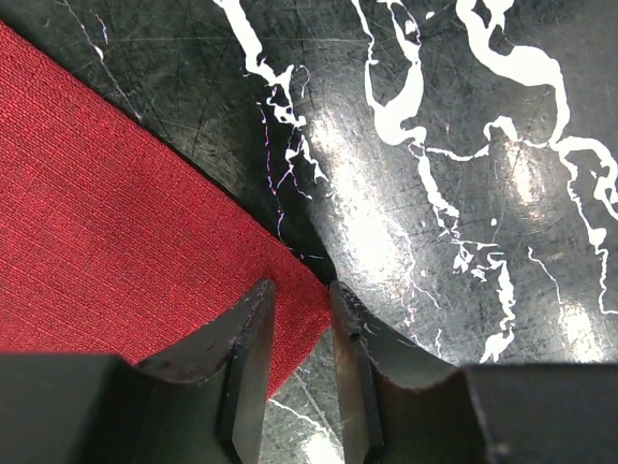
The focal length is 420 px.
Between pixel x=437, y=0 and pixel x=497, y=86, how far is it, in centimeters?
3.4

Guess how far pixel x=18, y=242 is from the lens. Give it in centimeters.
13.7

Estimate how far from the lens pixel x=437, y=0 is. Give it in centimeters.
13.2

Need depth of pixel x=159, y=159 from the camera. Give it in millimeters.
136

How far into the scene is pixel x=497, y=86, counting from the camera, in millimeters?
141

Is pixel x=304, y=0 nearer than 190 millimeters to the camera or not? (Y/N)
Y.

